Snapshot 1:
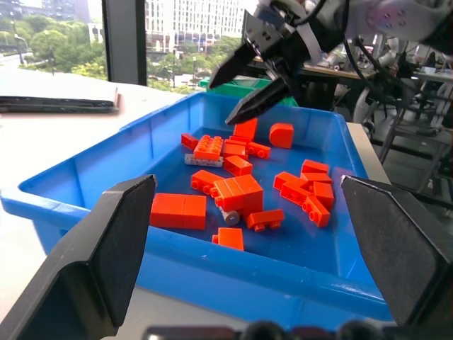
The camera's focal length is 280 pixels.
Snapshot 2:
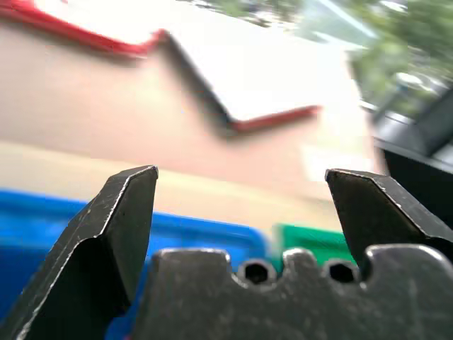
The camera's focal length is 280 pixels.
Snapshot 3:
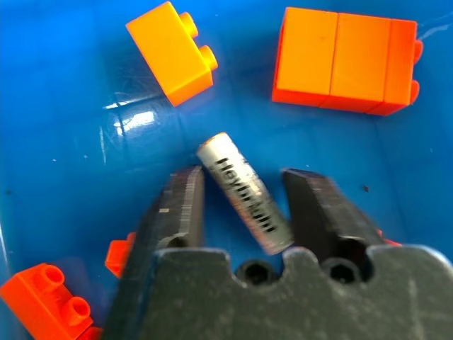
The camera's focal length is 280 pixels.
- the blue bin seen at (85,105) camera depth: 0.113 m
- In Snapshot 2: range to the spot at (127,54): 0.345 m
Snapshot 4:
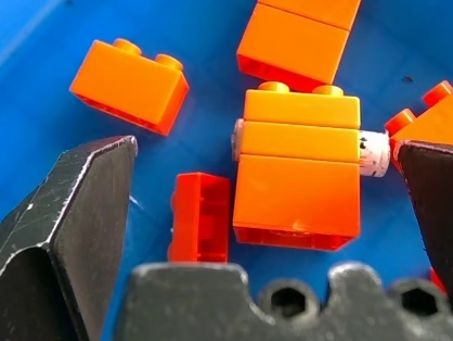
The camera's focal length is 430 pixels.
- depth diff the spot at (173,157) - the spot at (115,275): 0.053 m
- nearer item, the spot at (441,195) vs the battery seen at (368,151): the spot at (441,195)
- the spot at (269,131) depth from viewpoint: 0.113 m
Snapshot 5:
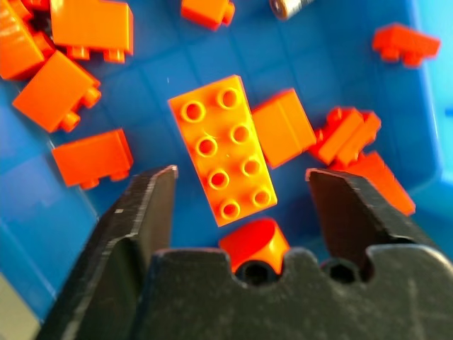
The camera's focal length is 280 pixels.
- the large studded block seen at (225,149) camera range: 0.113 m
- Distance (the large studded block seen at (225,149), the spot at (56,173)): 0.086 m
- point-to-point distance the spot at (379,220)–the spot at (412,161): 0.132 m
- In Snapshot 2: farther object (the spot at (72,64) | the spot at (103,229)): the spot at (72,64)
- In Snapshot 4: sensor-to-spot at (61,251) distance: 0.062 m
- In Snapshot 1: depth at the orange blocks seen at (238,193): 0.240 m
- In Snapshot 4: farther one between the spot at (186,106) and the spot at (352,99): the spot at (186,106)
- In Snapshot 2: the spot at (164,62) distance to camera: 0.364 m
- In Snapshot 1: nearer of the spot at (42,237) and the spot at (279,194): the spot at (42,237)
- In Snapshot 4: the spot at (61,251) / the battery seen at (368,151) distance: 0.091 m
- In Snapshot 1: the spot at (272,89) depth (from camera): 0.302 m
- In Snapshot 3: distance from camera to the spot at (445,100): 0.106 m
